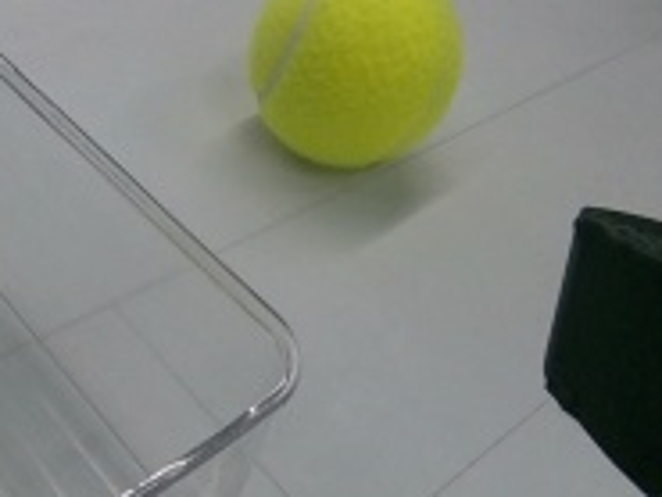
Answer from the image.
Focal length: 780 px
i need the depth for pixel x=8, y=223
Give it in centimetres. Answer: Approximately 18.4 cm.
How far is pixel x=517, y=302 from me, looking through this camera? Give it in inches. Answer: Roughly 9.5 in from the viewpoint.
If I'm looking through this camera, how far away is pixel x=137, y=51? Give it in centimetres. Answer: Close to 28.9 cm.
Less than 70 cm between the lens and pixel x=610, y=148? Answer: Yes.
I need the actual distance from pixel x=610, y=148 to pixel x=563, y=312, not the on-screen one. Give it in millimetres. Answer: About 230 mm, straight-line.
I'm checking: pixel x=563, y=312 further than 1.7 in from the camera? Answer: Yes.
